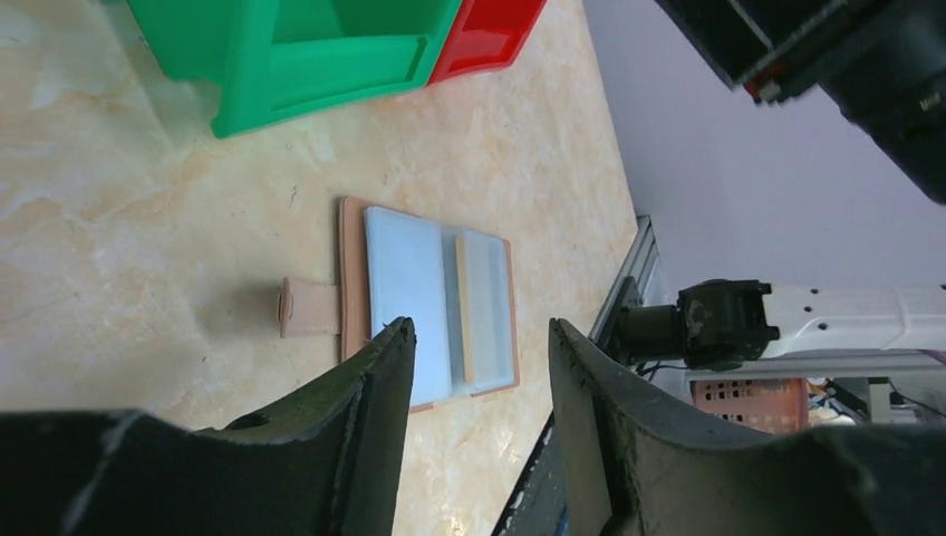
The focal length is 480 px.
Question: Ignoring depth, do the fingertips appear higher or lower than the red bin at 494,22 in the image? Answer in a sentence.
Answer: In the image, the fingertips appear lower than the red bin at 494,22.

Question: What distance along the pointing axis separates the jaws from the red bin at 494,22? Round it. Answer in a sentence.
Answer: The axial distance from the jaws to the red bin at 494,22 is 22 cm.

